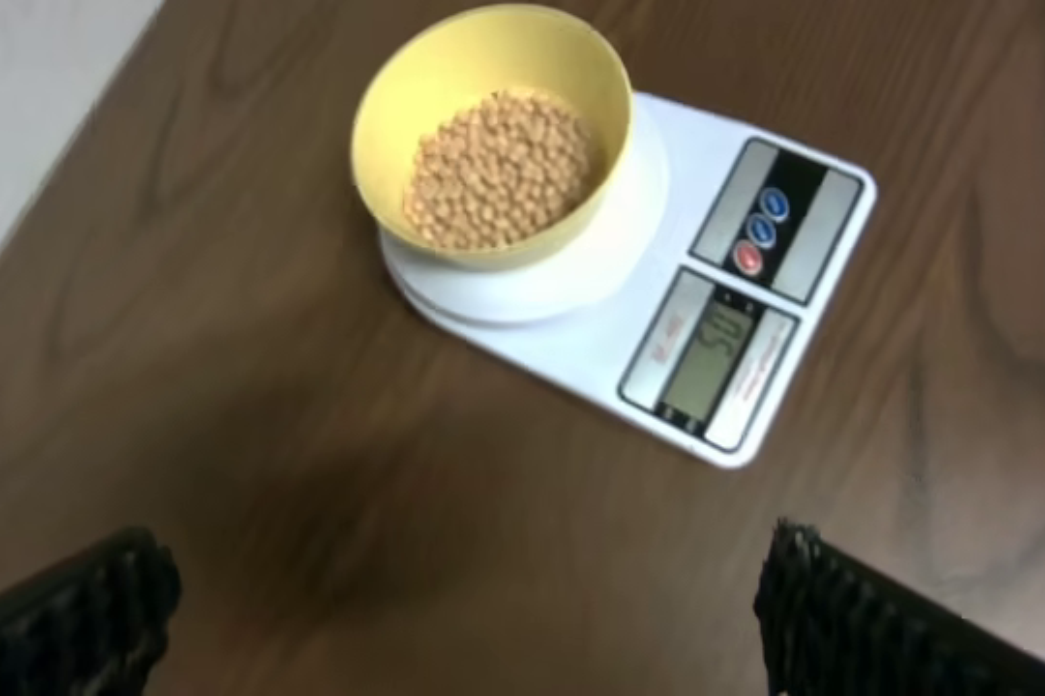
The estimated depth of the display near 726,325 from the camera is 27.8 cm.
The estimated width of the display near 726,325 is 2.0 cm.
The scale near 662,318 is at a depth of 28.3 cm.
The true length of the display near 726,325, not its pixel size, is 5.2 cm.
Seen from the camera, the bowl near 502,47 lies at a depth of 28.7 cm.
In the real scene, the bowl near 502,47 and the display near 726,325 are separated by 16.2 cm, point to point.
